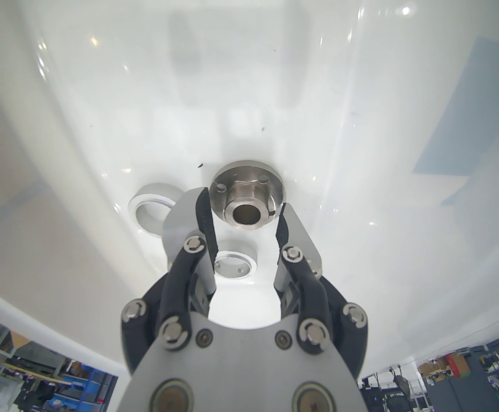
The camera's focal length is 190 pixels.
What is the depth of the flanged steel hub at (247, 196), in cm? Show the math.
Actual size ≈ 4.7 cm
Opposite edges: (240, 161), (254, 229)
Size in the image = √((254 − 240)² + (229 − 161)²) = 69 px
Distance = focal length × actual size ÷ size in the image = 190 × 4.7 ÷ 69 = 12.9 cm
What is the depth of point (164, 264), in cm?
21.1
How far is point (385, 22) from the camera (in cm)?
7.7
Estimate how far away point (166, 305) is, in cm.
6.6
